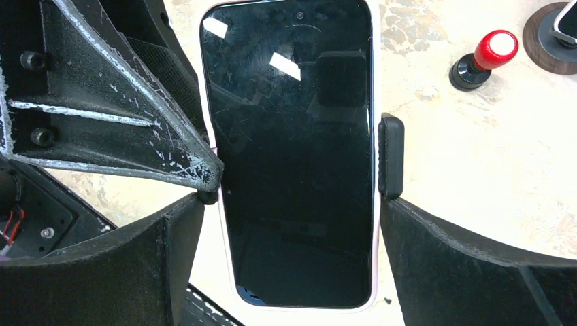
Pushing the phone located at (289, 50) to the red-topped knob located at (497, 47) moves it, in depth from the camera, farther
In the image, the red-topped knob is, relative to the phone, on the right.
